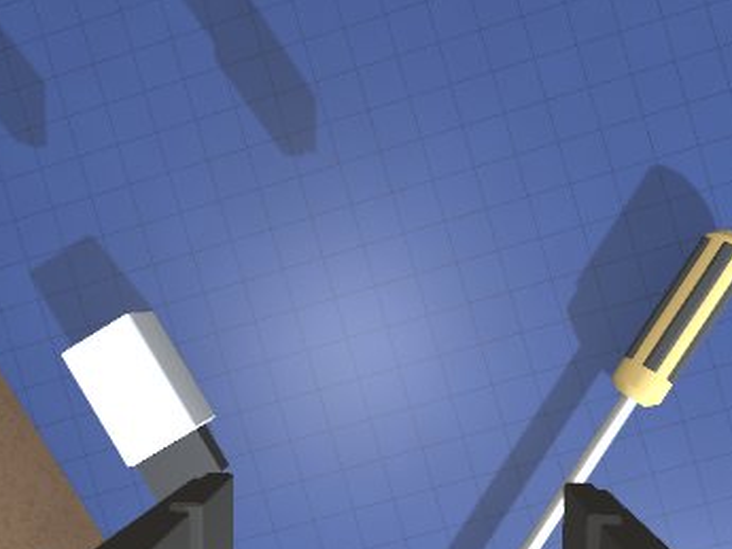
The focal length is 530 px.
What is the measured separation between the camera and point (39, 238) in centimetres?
19.4

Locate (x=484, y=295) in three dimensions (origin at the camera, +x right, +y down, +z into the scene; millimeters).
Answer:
(40, 7, 174)

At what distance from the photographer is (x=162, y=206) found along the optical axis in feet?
0.621

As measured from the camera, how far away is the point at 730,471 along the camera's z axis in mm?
162

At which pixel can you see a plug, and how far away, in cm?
(147, 401), 17.0 cm

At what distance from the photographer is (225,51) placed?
188 millimetres

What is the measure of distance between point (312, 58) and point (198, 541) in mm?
149

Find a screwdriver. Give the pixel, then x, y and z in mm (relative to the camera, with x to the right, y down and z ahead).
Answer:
[648,372], at (84, 29, 151)

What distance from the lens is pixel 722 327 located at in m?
0.164

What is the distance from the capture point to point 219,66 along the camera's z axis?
18.8 centimetres

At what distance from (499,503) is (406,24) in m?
0.162

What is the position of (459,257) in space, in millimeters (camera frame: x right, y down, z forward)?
(31, -5, 176)

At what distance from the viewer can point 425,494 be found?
0.571ft

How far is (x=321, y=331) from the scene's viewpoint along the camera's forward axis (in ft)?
0.593
